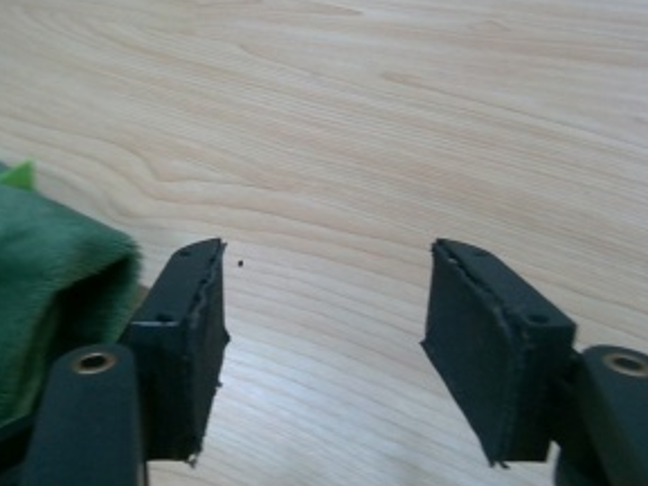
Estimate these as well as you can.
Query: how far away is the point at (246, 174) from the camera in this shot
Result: 22.2 cm.
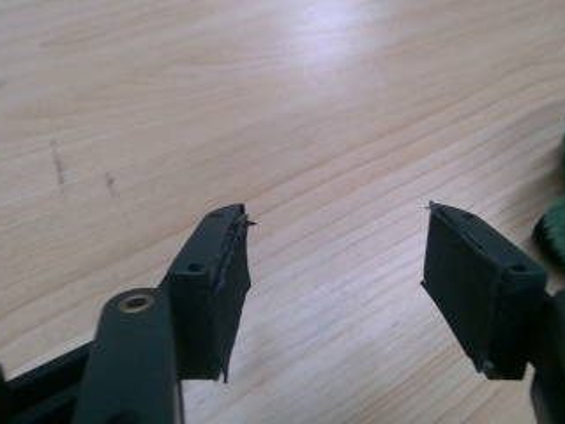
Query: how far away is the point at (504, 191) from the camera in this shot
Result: 18.4 cm.
